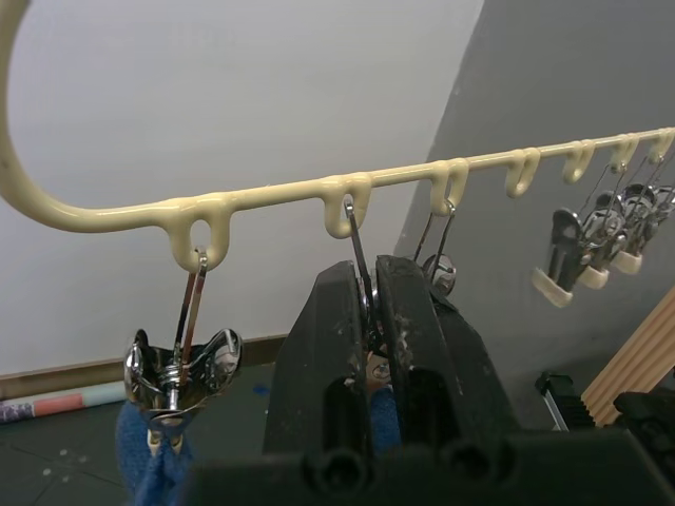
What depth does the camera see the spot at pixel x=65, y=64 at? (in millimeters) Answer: 576
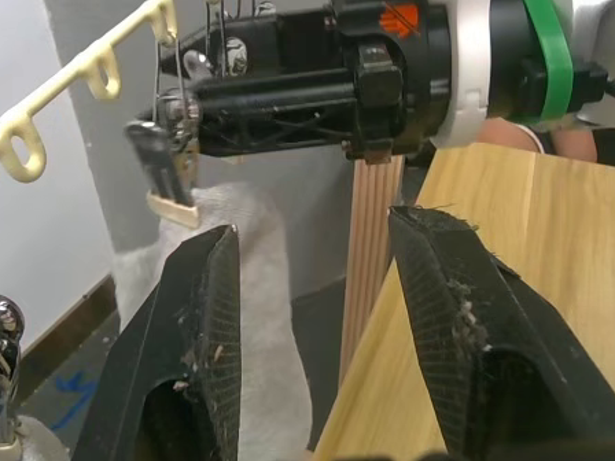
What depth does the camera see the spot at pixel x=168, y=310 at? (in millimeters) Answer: 75
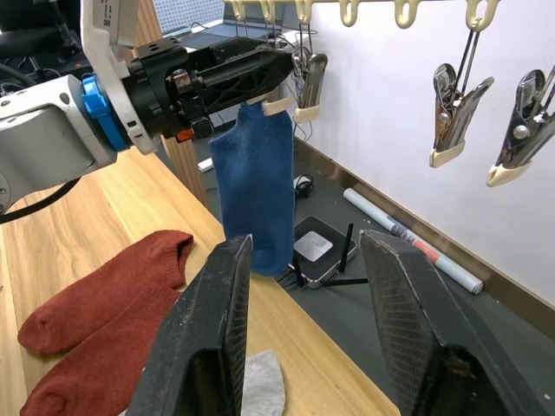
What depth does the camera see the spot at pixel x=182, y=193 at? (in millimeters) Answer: 470
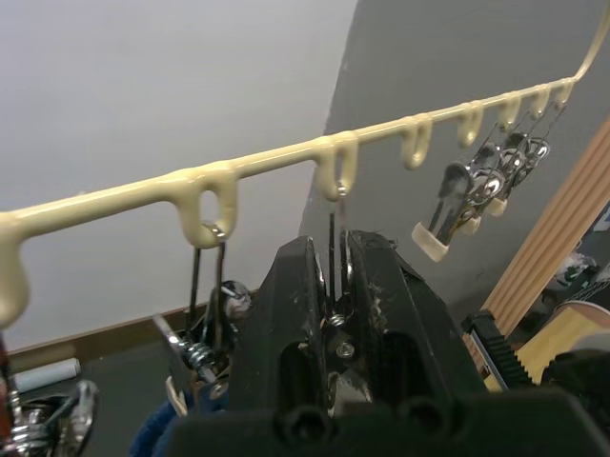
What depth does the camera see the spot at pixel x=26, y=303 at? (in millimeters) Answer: 93
